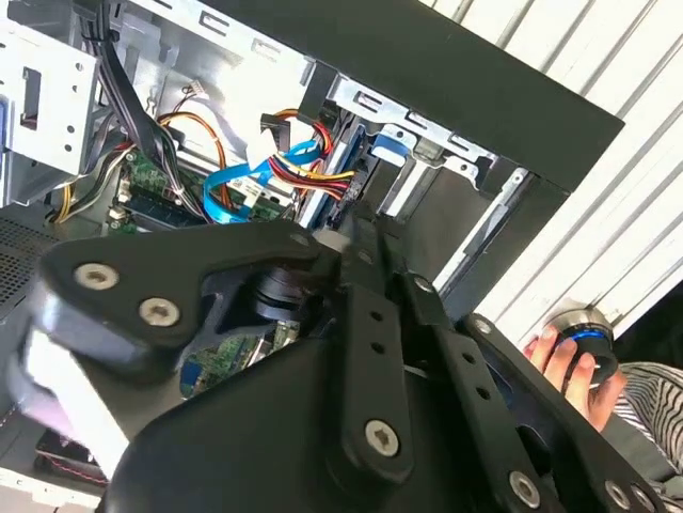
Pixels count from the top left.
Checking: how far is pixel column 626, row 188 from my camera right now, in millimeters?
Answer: 380mm
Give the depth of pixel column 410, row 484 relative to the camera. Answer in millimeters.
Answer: 65mm
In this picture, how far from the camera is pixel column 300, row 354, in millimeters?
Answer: 81mm
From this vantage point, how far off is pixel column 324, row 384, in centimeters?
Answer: 7.7cm
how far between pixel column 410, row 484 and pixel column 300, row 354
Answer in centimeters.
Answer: 3.0cm
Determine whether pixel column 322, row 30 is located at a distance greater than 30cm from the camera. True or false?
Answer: false
